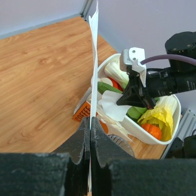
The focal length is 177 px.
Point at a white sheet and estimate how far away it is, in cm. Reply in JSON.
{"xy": [114, 108], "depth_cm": 49.9}
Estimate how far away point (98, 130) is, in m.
0.11
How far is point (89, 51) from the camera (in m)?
0.79
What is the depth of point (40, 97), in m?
0.58
